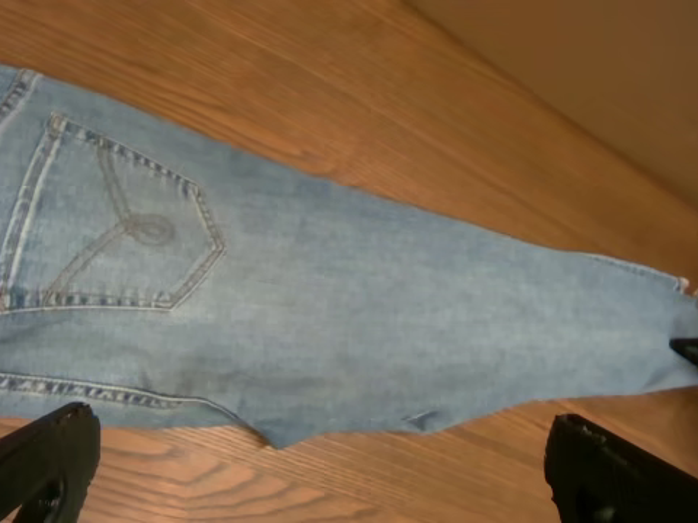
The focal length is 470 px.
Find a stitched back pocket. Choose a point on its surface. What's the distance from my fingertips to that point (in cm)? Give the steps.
Where the fingertips would meet: at (321, 429), depth ≈ 9.5 cm
Stitched back pocket: at (112, 240), depth ≈ 36.7 cm
Ahead = object depth - fingertip depth = 36.7 - 9.5 = 27.2 cm
Right of the fingertips ≈ -16.5 cm
Down from the fingertips ≈ -5.1 cm
Total distance = sqrt(ahead^2 + right^2 + down^2) = sqrt(27.2^2 + (-16.5)^2 + (-5.1)^2) = 32.2 cm
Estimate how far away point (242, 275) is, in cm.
40.4
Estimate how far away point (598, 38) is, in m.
0.522
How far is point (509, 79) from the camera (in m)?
0.613
